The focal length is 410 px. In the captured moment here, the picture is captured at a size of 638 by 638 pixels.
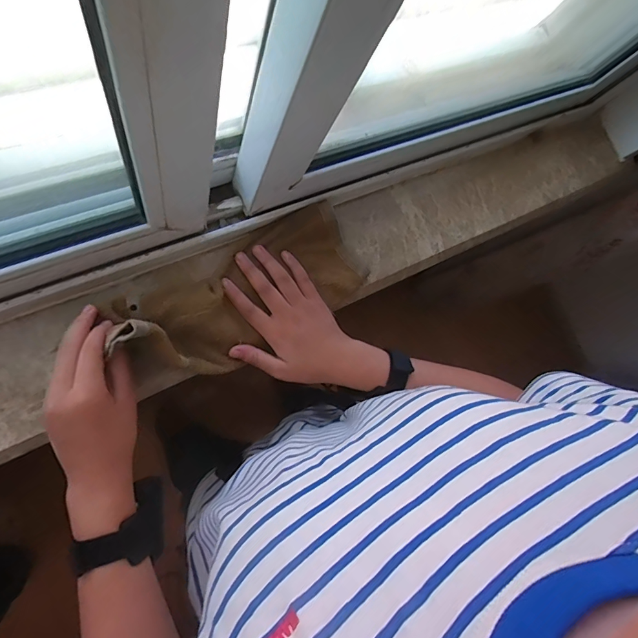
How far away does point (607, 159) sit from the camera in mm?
660

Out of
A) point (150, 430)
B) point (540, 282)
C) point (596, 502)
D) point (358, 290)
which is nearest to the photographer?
point (596, 502)

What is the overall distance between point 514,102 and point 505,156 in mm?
77

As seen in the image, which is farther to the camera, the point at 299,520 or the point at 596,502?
the point at 299,520

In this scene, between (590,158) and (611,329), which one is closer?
(590,158)

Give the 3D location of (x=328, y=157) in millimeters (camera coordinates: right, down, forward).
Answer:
(10, -181, 461)

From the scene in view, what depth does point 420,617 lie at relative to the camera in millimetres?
164

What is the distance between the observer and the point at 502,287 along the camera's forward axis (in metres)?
1.424

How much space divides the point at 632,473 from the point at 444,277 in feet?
4.511

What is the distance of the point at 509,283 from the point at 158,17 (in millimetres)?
1399

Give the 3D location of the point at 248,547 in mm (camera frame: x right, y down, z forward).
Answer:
(-39, 126, 227)

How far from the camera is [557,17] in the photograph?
2.102ft

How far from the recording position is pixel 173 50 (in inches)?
7.61

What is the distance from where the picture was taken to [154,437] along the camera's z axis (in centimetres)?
107.4

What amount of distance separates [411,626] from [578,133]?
0.717 m

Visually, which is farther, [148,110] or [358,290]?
[358,290]

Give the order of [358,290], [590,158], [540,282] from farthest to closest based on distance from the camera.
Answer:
[540,282] → [590,158] → [358,290]

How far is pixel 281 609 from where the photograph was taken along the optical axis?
0.191 meters

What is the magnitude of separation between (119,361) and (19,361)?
106 mm

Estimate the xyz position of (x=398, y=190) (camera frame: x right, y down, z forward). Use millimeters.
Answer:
(104, -168, 540)

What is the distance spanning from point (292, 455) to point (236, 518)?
0.220ft

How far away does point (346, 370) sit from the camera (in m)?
0.442

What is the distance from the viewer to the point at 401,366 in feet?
1.455
